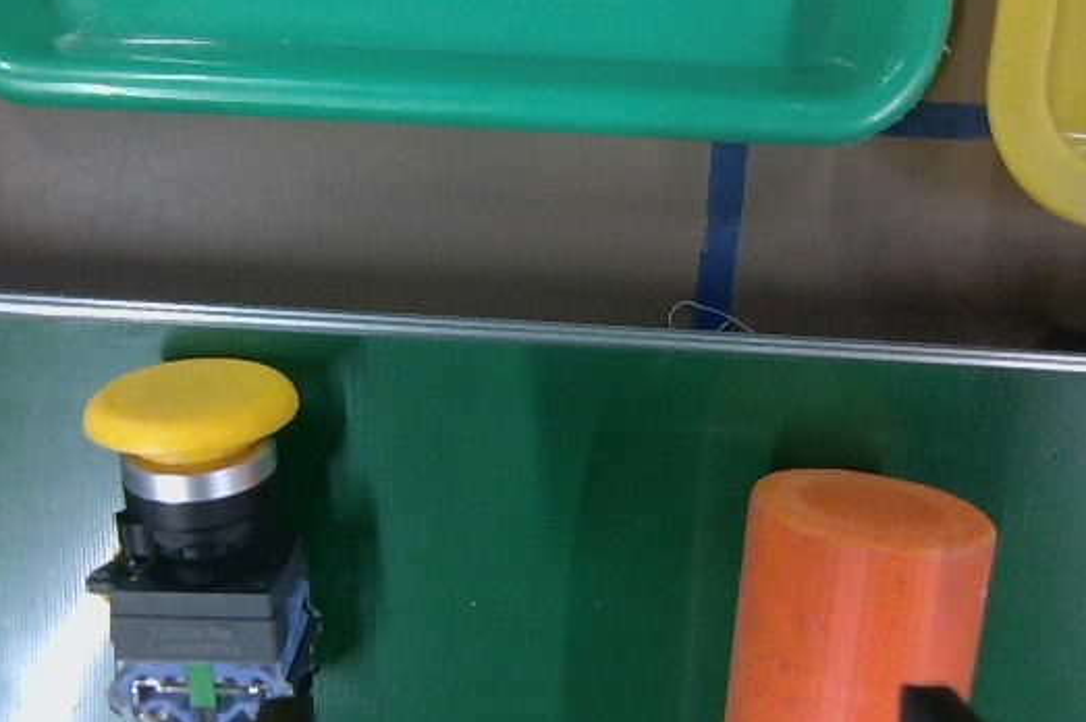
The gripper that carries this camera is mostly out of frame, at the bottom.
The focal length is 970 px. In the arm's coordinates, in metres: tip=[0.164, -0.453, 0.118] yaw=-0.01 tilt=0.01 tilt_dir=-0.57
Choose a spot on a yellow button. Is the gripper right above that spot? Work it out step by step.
Yellow button: at (196, 411)
Going straight down, the gripper lands at: (582, 600)
Error right in the image ≈ -0.073 m
Error up in the image ≈ 0.047 m
Image right, in the arm's axes = (cos(yaw), sin(yaw)) = (cos(-0.01), sin(-0.01)) = (1.000, -0.010)
Image up, in the arm's axes = (-sin(yaw), cos(yaw)) = (0.010, 1.000)
Move = error right × image right + error up × image up = -0.073 × (1.000, -0.010) + 0.047 × (0.010, 1.000) = (-0.073, 0.048) m
New position = tip + move = (0.164, -0.453) + (-0.073, 0.048) = (0.091, -0.405) m
Length of the move = √((-0.073)² + 0.048²) = 0.087 m
Lined up (within 0.02 m)? 0.087 ≥ 0.02, so no
